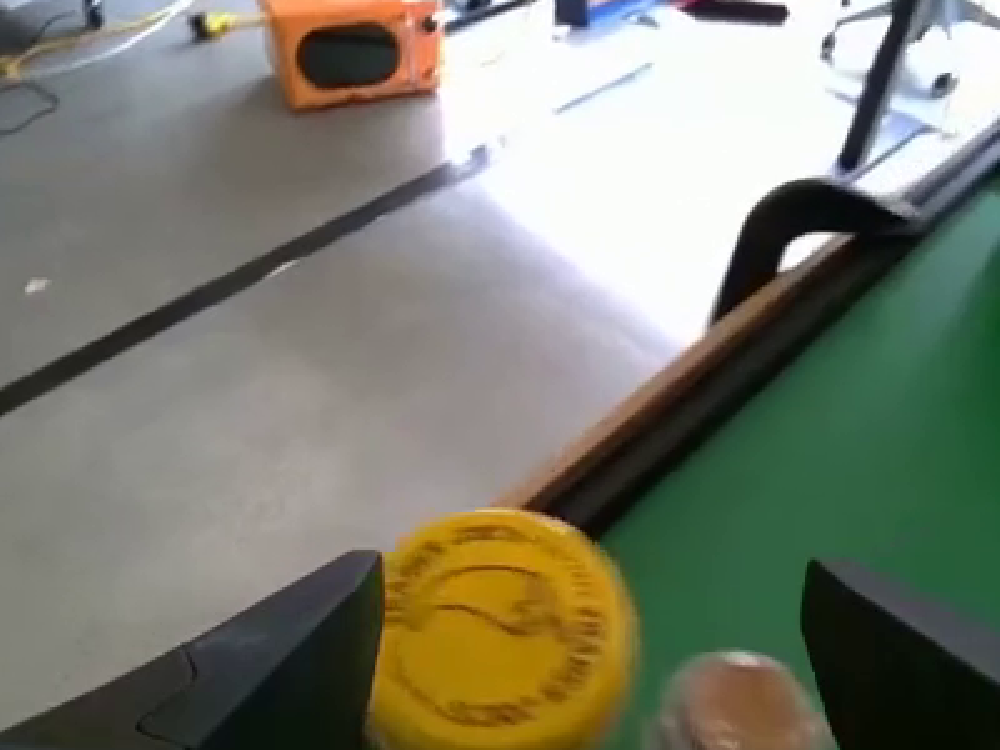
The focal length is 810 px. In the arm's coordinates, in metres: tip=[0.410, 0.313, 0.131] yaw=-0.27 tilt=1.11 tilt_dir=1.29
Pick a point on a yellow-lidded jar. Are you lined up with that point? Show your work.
Yellow-lidded jar: pixel (496, 681)
Spot straight below the gripper: (581, 697)
Gap right in the image ≈ -0.014 m
Gap up in the image ≈ 0.001 m
Image right, in the arm's axes = (cos(yaw), sin(yaw)) = (cos(-0.27), sin(-0.27)) = (0.964, -0.267)
Image up, in the arm's axes = (-sin(yaw), cos(yaw)) = (0.267, 0.964)
Move = gap right * image right + gap up * image up = -0.014 * (0.964, -0.267) + 0.001 * (0.267, 0.964) = (-0.013, 0.005) m
Goal = tip + move = (0.410, 0.313) + (-0.013, 0.005) = (0.397, 0.318) m
Distance to move = sqrt((-0.013)^2 + 0.005^2) = 0.014 m
Lined up (within 0.02 m)? 0.014 < 0.02, so yes
